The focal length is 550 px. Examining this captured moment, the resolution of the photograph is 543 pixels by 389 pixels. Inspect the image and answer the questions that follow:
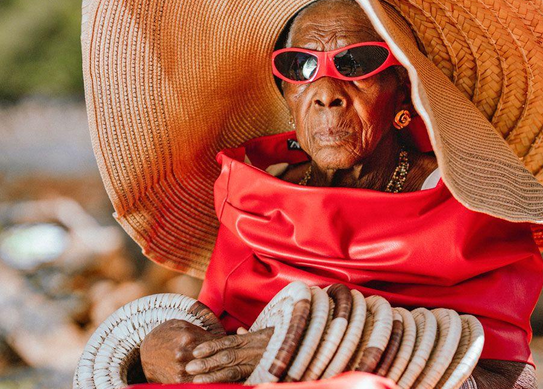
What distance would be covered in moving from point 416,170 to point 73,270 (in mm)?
2296

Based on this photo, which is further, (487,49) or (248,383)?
(487,49)

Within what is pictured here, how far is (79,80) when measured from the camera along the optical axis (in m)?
3.03

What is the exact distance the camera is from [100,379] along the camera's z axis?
51.3 inches

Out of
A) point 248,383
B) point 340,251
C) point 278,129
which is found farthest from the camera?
point 278,129

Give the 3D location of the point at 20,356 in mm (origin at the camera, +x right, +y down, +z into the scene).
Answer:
(-1414, 910, 3129)

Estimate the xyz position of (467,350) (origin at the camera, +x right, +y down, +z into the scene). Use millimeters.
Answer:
(397, 316, 1118)

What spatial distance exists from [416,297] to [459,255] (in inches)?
5.8

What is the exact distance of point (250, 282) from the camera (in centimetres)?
153

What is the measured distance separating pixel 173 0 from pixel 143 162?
1.55 ft

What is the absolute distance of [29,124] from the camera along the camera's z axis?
3.21 m

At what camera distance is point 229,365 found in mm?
1124

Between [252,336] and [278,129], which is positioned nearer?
[252,336]

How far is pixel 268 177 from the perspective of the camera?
152cm

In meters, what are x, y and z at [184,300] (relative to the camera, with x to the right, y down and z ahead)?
(-0.22, 0.27, 1.42)

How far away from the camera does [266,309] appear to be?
129 centimetres

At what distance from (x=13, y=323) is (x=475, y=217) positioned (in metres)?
2.70

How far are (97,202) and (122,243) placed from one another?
11.8 inches

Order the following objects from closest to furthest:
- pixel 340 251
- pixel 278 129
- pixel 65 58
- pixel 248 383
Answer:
pixel 248 383 → pixel 340 251 → pixel 278 129 → pixel 65 58

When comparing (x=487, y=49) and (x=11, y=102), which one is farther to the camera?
(x=11, y=102)

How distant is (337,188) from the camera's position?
143 centimetres

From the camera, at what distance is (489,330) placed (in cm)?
131

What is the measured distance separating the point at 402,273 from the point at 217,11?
3.01 ft
